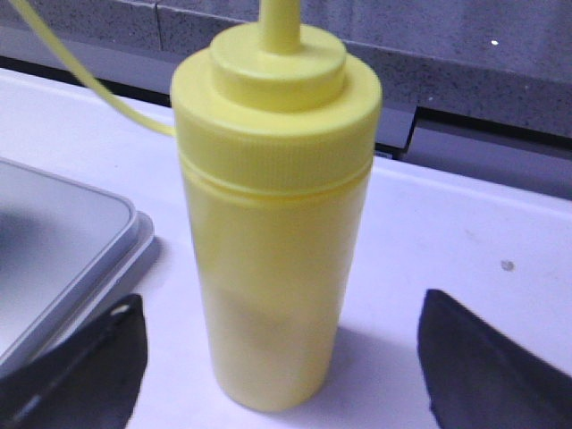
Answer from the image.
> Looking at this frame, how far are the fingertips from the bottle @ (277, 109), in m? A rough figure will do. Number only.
0.06
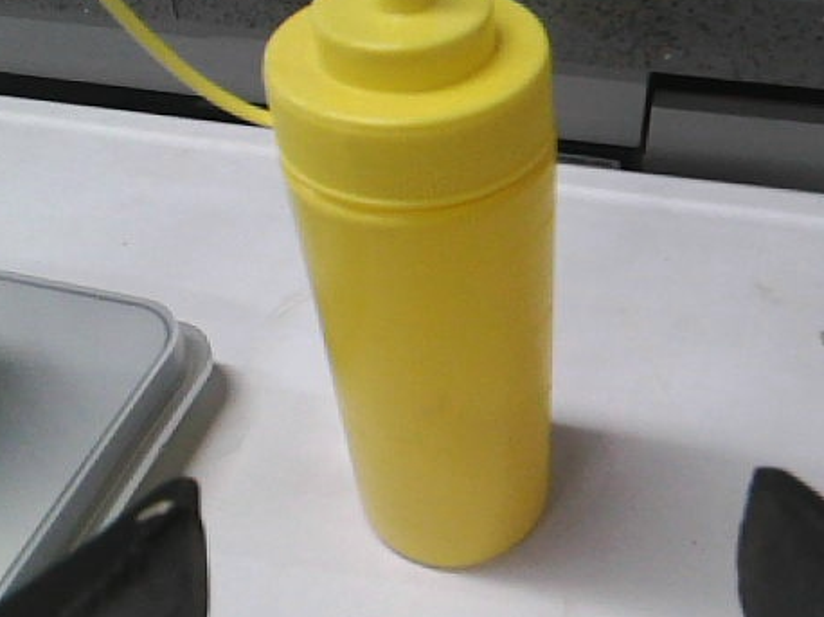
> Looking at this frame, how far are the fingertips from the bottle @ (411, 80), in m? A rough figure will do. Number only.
0.09
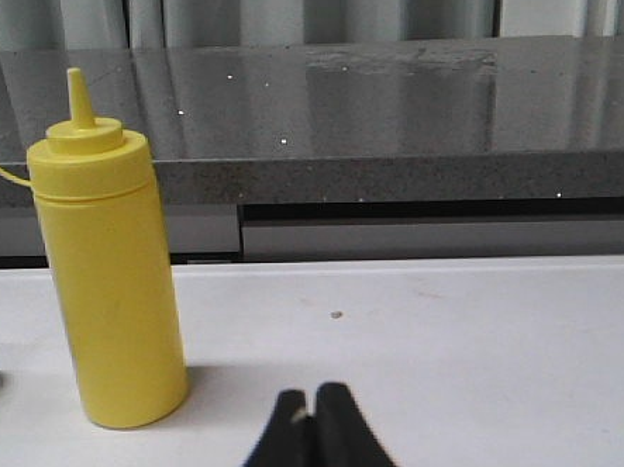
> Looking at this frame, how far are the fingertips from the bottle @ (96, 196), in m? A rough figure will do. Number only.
0.25
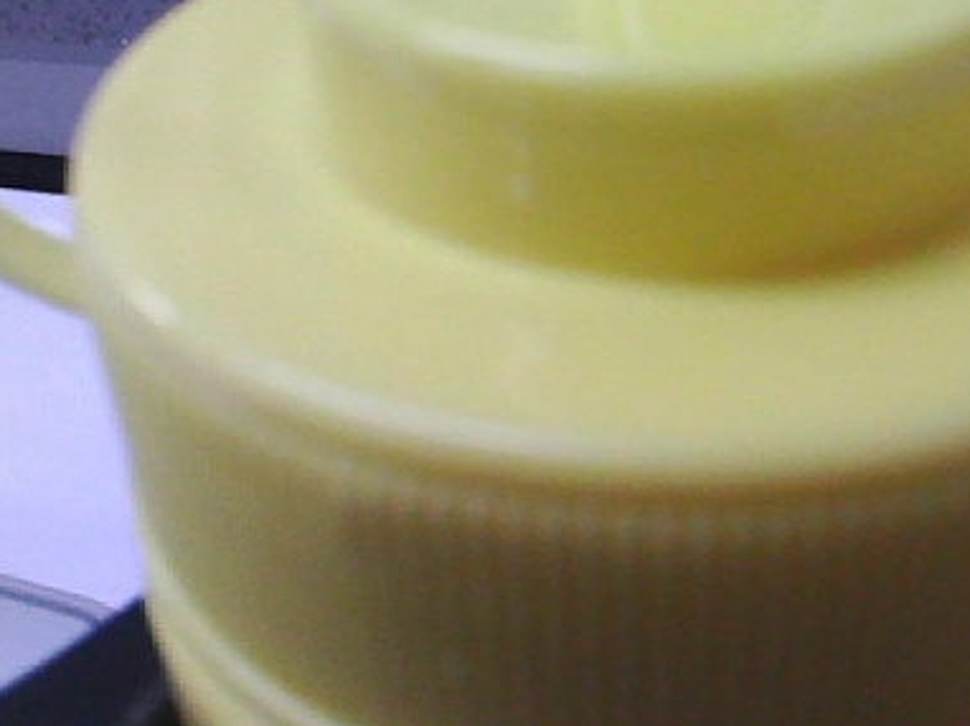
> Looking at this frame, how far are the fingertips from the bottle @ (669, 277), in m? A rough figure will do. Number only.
0.06
